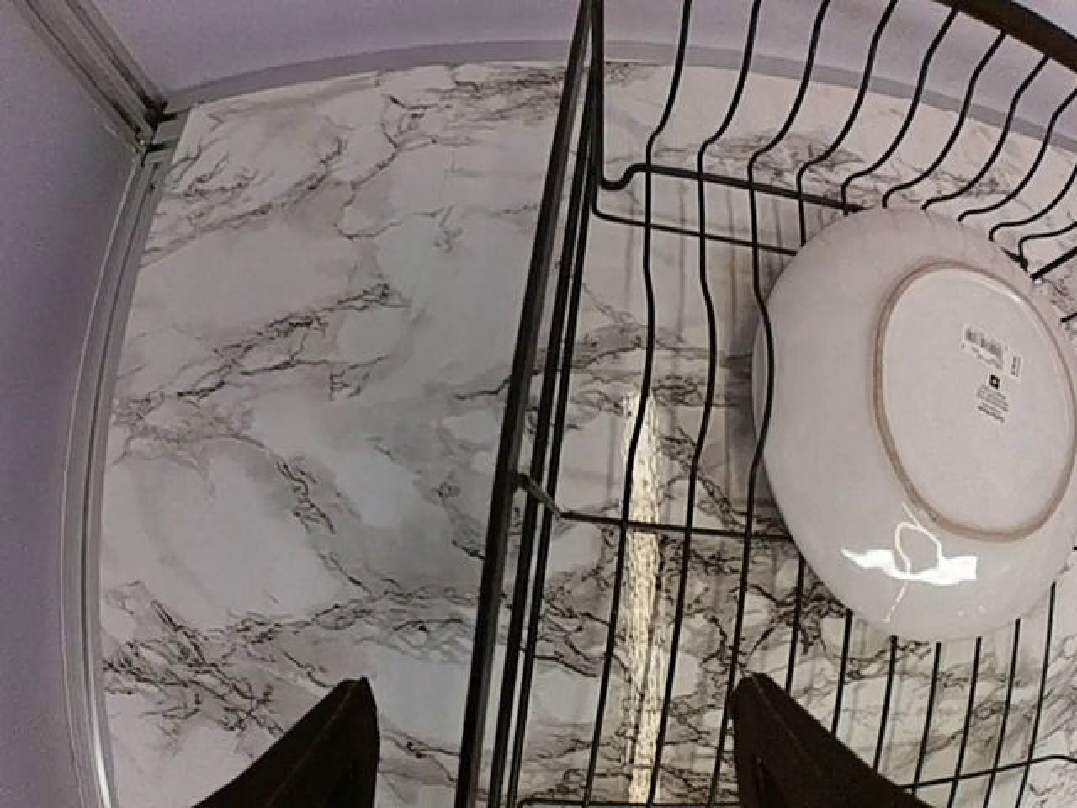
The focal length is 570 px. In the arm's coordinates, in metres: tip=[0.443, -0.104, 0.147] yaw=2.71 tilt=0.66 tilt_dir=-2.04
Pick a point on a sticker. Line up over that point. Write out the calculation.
Sticker: at (997, 354)
Spot straight below the gripper: (547, 622)
Offset right in the image ~ 0.207 m
Offset up in the image ~ 0.102 m
Image right, in the arm's axes = (cos(yaw), sin(yaw)) = (cos(2.71), sin(2.71)) = (-0.908, 0.418)
Image up, in the arm's axes = (-sin(yaw), cos(yaw)) = (-0.418, -0.908)
Move = offset right * image right + offset up * image up = 0.207 * (-0.908, 0.418) + 0.102 * (-0.418, -0.908) = (-0.231, -0.006) m
New position = tip + move = (0.443, -0.104) + (-0.231, -0.006) = (0.212, -0.110) m
Distance to move = sqrt((-0.231)**2 + (-0.006)**2) = 0.231 m
Already lined up (within 0.02 m)? 0.231 >= 0.02, so no
